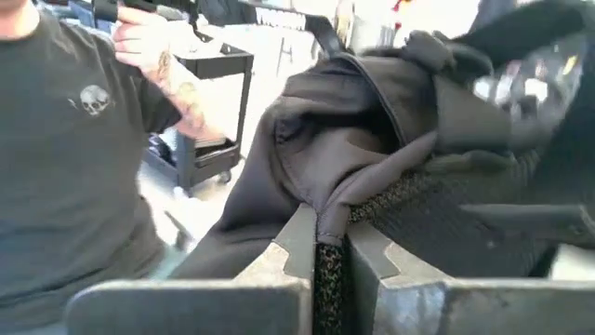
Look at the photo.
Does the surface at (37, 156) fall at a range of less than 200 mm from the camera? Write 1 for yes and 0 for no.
0
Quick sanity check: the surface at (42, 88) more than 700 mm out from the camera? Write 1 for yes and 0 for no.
0
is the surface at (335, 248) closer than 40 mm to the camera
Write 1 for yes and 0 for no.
0
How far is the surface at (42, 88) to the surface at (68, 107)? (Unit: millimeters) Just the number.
32
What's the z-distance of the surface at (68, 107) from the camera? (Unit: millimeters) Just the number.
373
